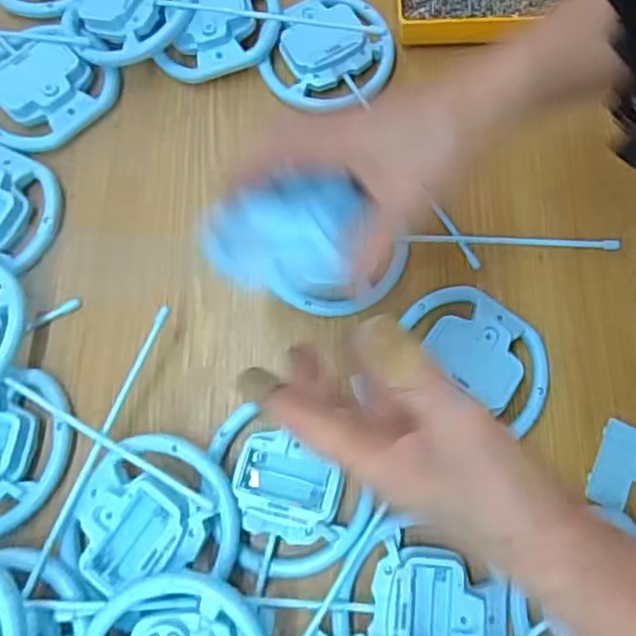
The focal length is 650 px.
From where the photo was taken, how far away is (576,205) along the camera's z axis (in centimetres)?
45.3

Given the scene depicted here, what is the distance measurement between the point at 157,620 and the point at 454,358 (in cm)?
21.6

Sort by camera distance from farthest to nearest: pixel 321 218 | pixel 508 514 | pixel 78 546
pixel 78 546 → pixel 321 218 → pixel 508 514

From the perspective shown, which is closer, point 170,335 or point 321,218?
point 321,218

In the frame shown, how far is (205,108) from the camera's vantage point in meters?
0.486

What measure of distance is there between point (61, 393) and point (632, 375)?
0.380 m

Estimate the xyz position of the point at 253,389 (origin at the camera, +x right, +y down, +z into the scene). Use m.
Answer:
(-0.027, 0.028, 0.324)

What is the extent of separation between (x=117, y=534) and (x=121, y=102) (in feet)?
0.975

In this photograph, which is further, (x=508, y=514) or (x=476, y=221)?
(x=476, y=221)

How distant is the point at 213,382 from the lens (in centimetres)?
46.2

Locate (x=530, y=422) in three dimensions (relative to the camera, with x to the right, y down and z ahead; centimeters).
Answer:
(13.9, 6.2, 42.9)

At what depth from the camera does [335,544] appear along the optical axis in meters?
0.427

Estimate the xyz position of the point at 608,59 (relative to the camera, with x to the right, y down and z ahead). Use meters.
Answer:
(0.142, -0.127, 0.286)

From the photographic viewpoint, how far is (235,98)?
0.482 metres

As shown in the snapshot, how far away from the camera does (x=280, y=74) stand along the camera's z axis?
1.602 ft

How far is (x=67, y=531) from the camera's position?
1.437 feet

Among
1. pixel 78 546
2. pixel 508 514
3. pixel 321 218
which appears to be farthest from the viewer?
pixel 78 546

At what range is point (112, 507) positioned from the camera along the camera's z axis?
421 mm

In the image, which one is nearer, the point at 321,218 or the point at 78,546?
the point at 321,218

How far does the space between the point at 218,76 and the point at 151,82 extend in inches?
2.20

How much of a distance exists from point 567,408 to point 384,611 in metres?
0.169

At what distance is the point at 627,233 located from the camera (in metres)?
0.453

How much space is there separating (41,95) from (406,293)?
30.2 cm
